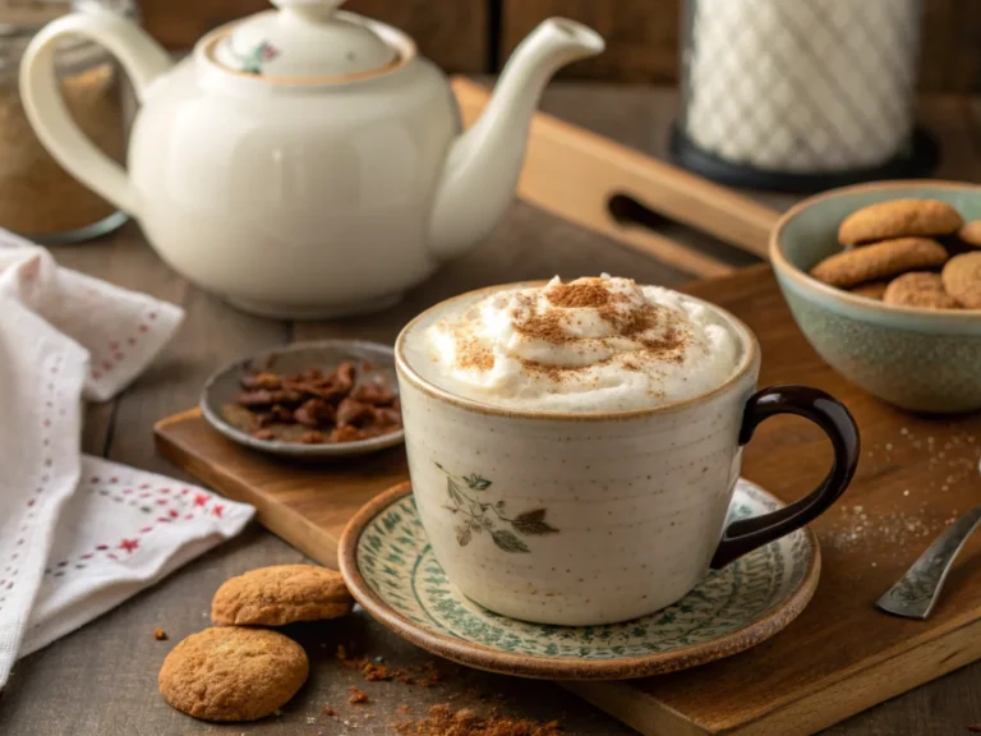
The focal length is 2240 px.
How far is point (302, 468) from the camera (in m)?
0.787
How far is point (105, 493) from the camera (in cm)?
78.3
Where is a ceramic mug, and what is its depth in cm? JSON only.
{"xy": [597, 488], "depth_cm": 64.7}
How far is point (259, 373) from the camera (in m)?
0.847
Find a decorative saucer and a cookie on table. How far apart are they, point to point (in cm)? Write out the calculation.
Decorative saucer: at (575, 652), depth ≈ 66.3 cm
Cookie on table: at (233, 674), depth ≈ 66.1 cm
Gap in the image plane ≈ 10.1 cm
Depth gap = 66.3 − 66.1 = 0.2 cm
Straight-line distance = √(gap in the image plane² + depth gap²) = √(10.1² + 0.2²) = 10.1 cm
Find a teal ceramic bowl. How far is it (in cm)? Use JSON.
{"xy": [934, 335], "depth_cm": 78.8}
